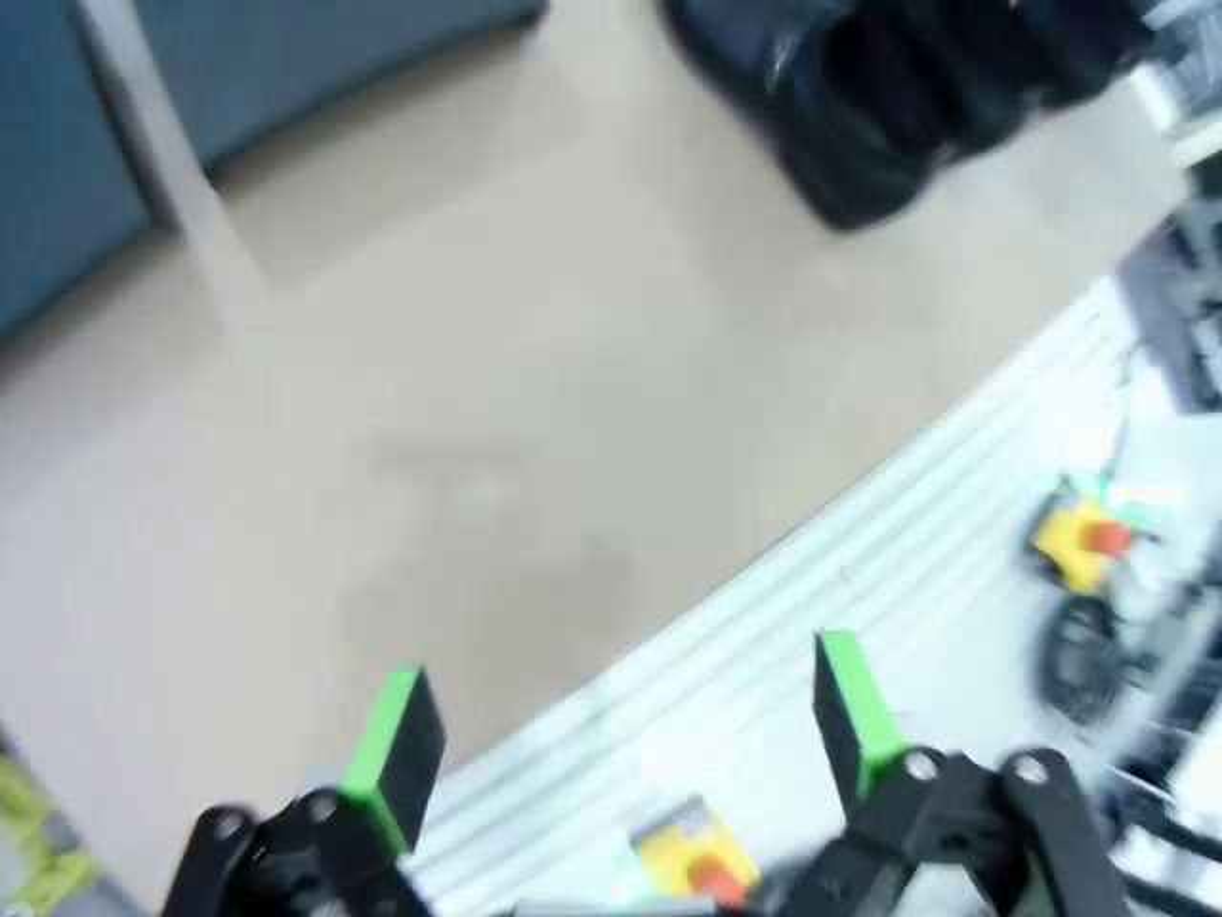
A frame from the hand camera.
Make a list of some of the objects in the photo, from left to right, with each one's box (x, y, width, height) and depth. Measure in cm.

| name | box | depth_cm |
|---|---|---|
| black shoe | [663, 0, 288, 229] | 35.6 |
| black shoe | [876, 0, 167, 153] | 37.2 |
| black shoe | [1016, 0, 137, 107] | 40.4 |

